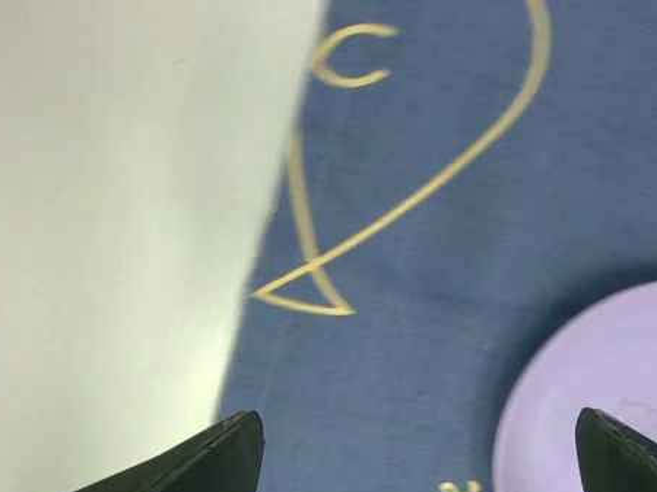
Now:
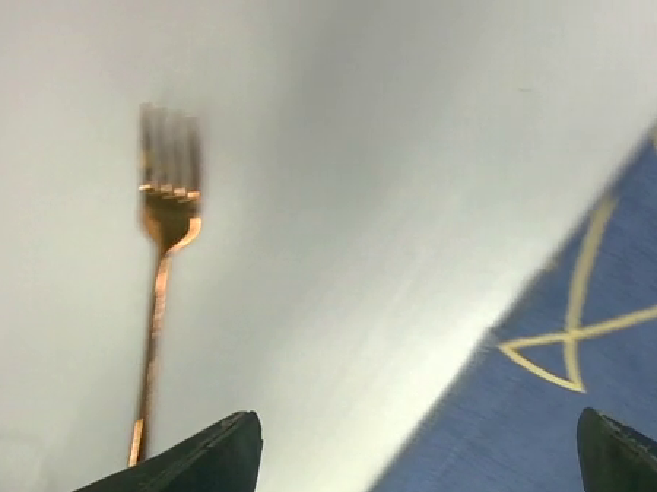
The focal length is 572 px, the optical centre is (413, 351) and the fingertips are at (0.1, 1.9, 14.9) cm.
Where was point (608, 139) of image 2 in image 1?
[271, 81]
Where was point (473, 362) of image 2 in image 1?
[240, 317]
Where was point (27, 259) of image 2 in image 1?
out of view
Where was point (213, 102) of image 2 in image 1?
out of view
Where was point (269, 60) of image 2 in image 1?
out of view
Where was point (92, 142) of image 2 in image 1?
out of view
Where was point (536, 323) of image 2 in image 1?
[279, 263]
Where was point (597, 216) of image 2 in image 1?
[292, 151]
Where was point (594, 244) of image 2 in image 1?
[300, 176]
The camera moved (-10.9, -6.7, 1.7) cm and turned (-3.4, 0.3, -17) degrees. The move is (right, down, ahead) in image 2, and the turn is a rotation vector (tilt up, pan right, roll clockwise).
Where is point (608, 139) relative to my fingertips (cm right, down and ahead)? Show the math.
Match in image 1: (271, 81)
Lens distortion: small
With the camera's turn undone = (271, 81) rotated by (3.4, -0.3, 17) degrees = (356, 7)
Shift in x = 356 - 608 = -252 px
Pixels from centre = 356 - 413 = -57 px
Depth = (focal length × move right - pixels from centre × move ahead) / shift = (572 × (-10.9) - (-57) × 1.7) / (-252) = (-6234.8 - (-96.9)) / (-252) = -6137.9 / (-252) = 24.4 cm
Right of the camera = (x - centre x) × depth / focal length = (608 - 413) × 24.4 / 572 = 8.3 cm
Down from the camera = (y - centre y) × depth / focal length = (139 - 351) × 24.4 / 572 = -9.0 cm
From the fingertips = (right, down, depth) - fingertips = (8.3, -9.0, 24.4) - (0.1, 1.9, 14.9) = (8.2, -10.9, 9.5) cm
Between the fingers? no
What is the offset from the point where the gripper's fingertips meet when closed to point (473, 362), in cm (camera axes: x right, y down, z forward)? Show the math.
Match in image 1: (240, 317)
Lens distortion: small
With the camera's turn undone = (240, 317) rotated by (3.4, -0.3, 17) degrees = (258, 233)
Shift in x = 258 - 473 = -215 px
Pixels from centre = 258 - 413 = -155 px
Depth = (focal length × move right - pixels from centre × move ahead) / shift = (572 × (-10.9) - (-155) × 1.7) / (-215) = (-6234.8 - (-263.5)) / (-215) = -5971.3 / (-215) = 27.8 cm
Right of the camera = (x - centre x) × depth / focal length = (473 - 413) × 27.8 / 572 = 2.9 cm
Down from the camera = (y - centre y) × depth / focal length = (362 - 351) × 27.8 / 572 = 0.5 cm
From the fingertips = (right, down, depth) - fingertips = (2.9, 0.5, 27.8) - (0.1, 1.9, 14.9) = (2.8, -1.4, 12.9) cm
Between the fingers? no
